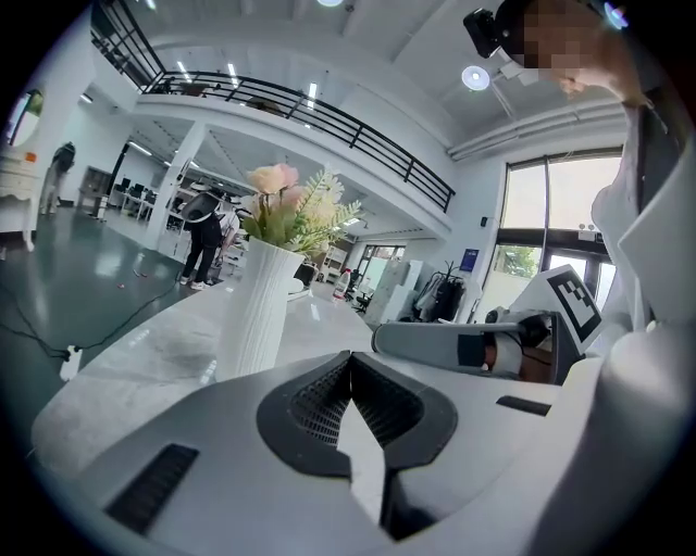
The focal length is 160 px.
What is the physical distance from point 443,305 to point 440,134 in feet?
14.199

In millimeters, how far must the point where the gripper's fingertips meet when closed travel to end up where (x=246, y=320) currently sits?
154

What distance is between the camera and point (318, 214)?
19.0 cm

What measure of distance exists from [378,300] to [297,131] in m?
4.084

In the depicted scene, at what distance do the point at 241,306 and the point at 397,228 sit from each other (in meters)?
5.244

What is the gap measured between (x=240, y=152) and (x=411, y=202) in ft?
13.318

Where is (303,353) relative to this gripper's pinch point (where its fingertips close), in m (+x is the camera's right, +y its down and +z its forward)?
(-0.126, 0.152, 0.281)

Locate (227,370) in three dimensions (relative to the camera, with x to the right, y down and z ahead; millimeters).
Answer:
(-170, 136, 179)

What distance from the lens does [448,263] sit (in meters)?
3.221

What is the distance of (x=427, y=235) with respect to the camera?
3.977 metres

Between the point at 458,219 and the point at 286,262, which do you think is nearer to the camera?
the point at 286,262

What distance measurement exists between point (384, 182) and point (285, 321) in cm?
304.9

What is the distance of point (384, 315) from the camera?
3.814 metres

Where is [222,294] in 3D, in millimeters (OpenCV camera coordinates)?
(-440, 72, 485)

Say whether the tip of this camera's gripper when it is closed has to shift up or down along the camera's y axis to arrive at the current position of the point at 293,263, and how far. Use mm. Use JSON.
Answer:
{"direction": "up", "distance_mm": 67}

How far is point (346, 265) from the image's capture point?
6527 mm

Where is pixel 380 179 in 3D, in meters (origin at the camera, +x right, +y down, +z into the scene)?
(0.555, -1.732, 2.742)

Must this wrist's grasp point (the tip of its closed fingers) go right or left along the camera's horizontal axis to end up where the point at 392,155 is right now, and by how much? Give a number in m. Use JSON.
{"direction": "right", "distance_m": 0.882}

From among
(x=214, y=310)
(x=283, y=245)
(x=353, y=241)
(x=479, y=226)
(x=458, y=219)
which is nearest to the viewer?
(x=283, y=245)

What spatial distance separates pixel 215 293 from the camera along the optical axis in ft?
1.531

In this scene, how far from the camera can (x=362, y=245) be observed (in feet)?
20.686

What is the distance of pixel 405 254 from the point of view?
15.491ft

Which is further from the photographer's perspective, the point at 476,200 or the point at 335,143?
the point at 476,200

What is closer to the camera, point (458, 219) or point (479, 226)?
point (479, 226)

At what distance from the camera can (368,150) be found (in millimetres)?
2800

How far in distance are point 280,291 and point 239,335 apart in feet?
0.255

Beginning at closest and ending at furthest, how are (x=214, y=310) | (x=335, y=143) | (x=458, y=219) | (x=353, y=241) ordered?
(x=214, y=310) < (x=335, y=143) < (x=458, y=219) < (x=353, y=241)
